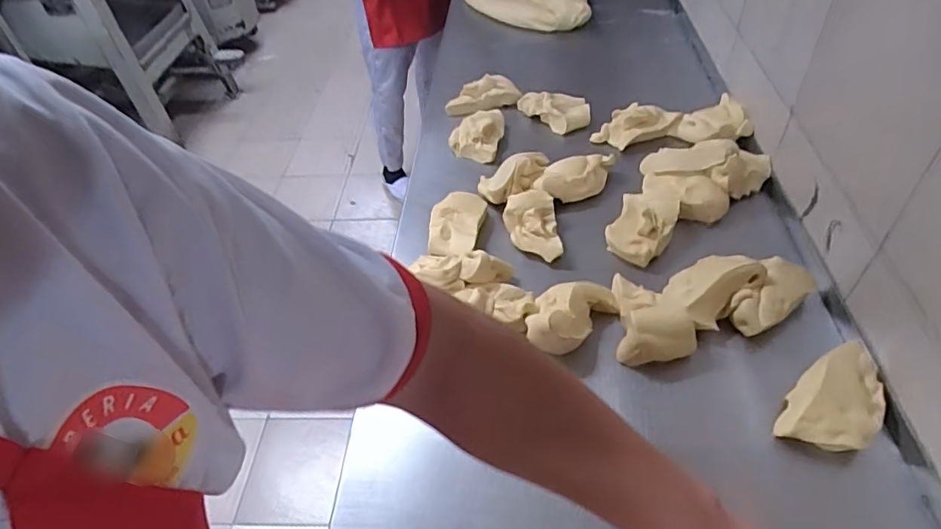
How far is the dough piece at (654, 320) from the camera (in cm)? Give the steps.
Endpoints: (623, 276), (624, 365)
Real span ≈ 11.4 cm
Apparent span = √((624 - 623)² + (365 - 276)²) = 89 px
Focal length ≈ 550 px
Distance = focal length · real span / apparent span = 550 · 11.4 / 89 = 70.4 cm
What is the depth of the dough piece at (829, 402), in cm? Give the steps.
Endpoints: (775, 419), (884, 419)
Real span ≈ 12.0 cm
Apparent span = 884 - 775 = 109 px
Distance = focal length · real span / apparent span = 550 · 12.0 / 109 = 60.6 cm
